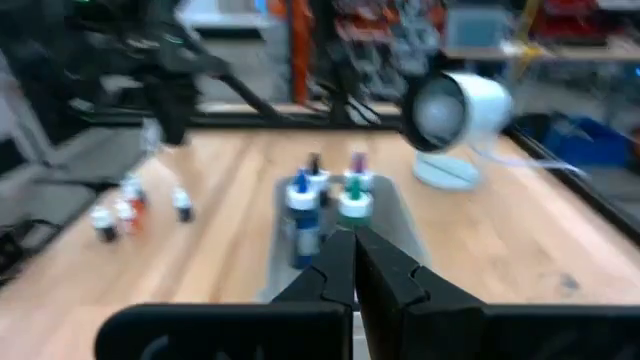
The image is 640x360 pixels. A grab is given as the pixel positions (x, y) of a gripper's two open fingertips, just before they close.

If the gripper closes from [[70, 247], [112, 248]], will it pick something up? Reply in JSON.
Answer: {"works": false, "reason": "misses"}

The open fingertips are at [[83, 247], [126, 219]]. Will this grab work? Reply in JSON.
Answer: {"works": false, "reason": "blocked"}

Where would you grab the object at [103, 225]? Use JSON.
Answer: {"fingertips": [[83, 232], [128, 236]]}

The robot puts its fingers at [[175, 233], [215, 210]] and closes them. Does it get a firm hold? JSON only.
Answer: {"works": false, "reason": "misses"}

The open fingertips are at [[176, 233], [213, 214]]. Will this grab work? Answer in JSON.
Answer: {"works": false, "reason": "misses"}

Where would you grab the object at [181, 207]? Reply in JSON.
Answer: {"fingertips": [[170, 217], [200, 209]]}

